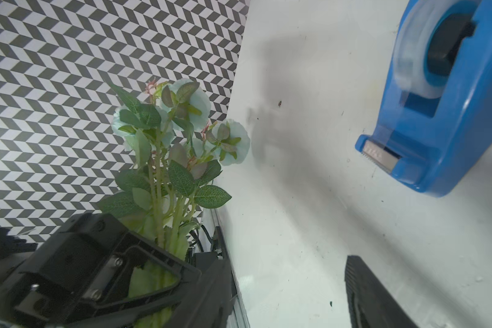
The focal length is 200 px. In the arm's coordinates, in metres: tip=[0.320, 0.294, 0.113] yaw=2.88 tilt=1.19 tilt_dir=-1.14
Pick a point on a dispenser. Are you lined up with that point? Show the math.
Dispenser: at (461, 89)
Going straight down, the gripper lands at: (394, 256)
Gap right in the picture ≈ 0.067 m
Gap up in the picture ≈ 0.075 m
Picture right, in the arm's axes = (cos(yaw), sin(yaw)) = (cos(2.88), sin(2.88)) = (-0.966, 0.259)
Picture up, in the arm's axes = (-sin(yaw), cos(yaw)) = (-0.259, -0.966)
Move = gap right × picture right + gap up × picture up = 0.067 × (-0.966, 0.259) + 0.075 × (-0.259, -0.966) = (-0.084, -0.055) m
Goal = tip + move = (0.320, 0.294) + (-0.084, -0.055) = (0.236, 0.239) m
Distance to move = √((-0.084)² + (-0.055)²) = 0.100 m
Lined up (within 0.02 m)? 0.100 ≥ 0.02, so no
